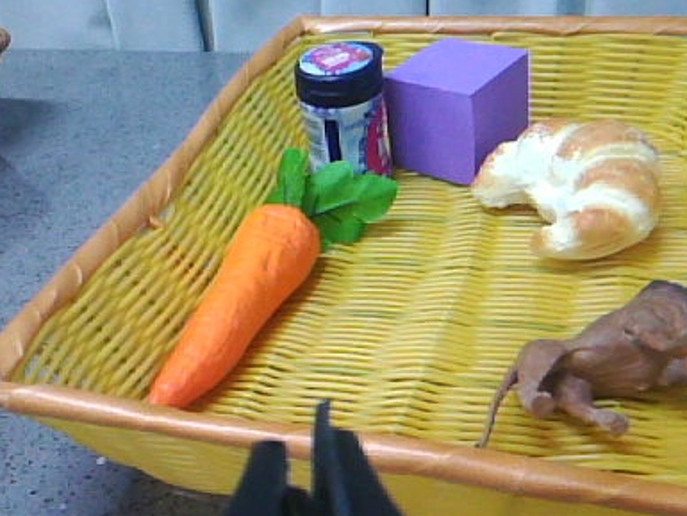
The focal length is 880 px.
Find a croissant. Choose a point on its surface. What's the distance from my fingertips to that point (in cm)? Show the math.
Where the fingertips would meet: pixel (313, 504), depth ≈ 11.7 cm
Croissant: pixel (573, 177), depth ≈ 43.8 cm
Forward = object depth - fingertip depth = 43.8 - 11.7 = 32.1 cm
Right of the fingertips ≈ 13.8 cm
Down from the fingertips ≈ -7.4 cm
Distance = sqrt(forward^2 + right^2 + down^2) = sqrt(32.1^2 + 13.8^2 + (-7.4)^2) = 35.7 cm
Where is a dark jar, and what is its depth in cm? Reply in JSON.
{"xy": [341, 108], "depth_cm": 46.9}
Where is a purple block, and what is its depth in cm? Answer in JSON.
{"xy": [455, 108], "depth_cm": 48.4}
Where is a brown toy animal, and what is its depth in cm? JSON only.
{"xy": [637, 345], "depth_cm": 33.3}
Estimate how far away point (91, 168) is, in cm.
59.1
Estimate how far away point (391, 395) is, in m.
0.36
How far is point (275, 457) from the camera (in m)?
0.10
